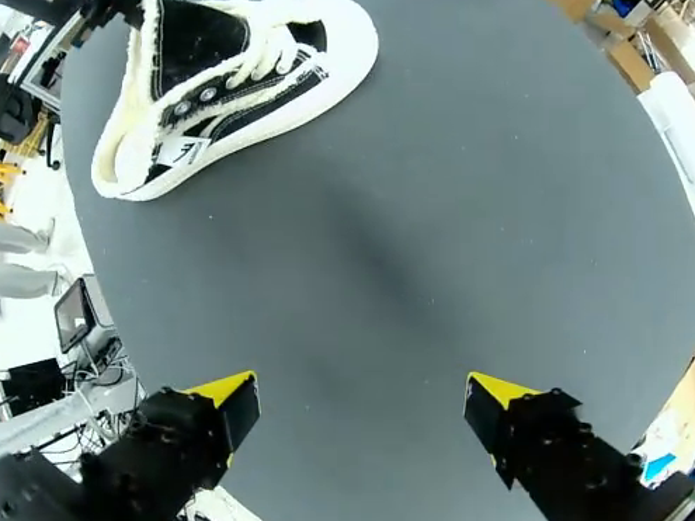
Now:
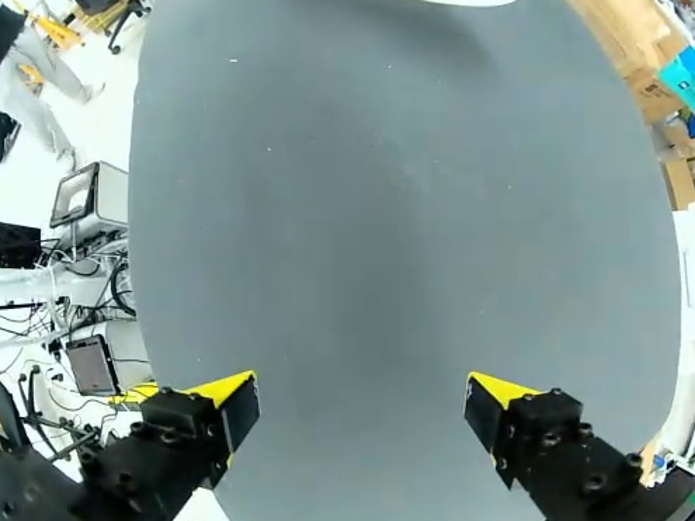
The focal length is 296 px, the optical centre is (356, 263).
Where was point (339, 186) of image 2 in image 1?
[287, 226]
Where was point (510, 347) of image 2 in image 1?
[526, 313]
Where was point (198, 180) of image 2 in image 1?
[160, 274]
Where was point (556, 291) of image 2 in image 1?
[553, 235]
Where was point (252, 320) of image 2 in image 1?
[261, 387]
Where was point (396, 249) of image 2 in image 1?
[369, 265]
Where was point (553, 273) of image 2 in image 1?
[543, 217]
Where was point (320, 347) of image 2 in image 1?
[335, 389]
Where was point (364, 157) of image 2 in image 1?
[300, 187]
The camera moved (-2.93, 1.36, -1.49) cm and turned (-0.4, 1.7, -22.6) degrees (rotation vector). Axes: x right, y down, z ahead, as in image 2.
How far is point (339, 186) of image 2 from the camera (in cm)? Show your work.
Same point in image 1: (287, 226)
Lens distortion: small
Without the rotation = (287, 226) rotated by (0.4, -1.7, 22.6) degrees = (298, 198)
Parallax in x = 298 - 339 = -41 px
Pixels from centre = 298 - 356 = -58 px
Depth = (focal length × move right - pixels from centre × move ahead) / parallax = (296 × (-2.93) - (-58) × (-1.49)) / (-41) = (-867.28 - 86.42) / (-41) = -953.7 / (-41) = 23.3 cm
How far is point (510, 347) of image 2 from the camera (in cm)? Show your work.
Same point in image 1: (526, 313)
Lens distortion: too large to triangulate
Estimated depth ≈ 22.9 cm
